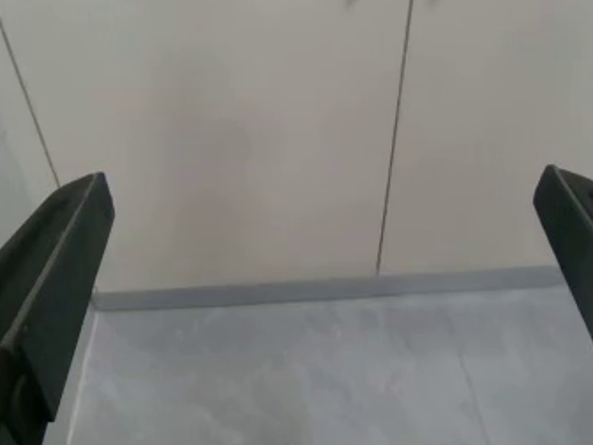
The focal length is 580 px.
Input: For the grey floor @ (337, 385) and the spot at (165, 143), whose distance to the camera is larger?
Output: the grey floor @ (337, 385)
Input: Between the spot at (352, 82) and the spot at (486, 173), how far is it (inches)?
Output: 8.9 inches
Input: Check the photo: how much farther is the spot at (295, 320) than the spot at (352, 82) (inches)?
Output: 10.8 inches
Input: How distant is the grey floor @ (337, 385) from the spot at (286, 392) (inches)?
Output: 2.8 inches
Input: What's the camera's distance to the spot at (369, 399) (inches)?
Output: 31.2 inches
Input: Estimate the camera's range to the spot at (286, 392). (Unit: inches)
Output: 31.3 inches
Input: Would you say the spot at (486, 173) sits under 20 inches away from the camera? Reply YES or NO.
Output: NO
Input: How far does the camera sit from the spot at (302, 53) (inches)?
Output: 22.1 inches
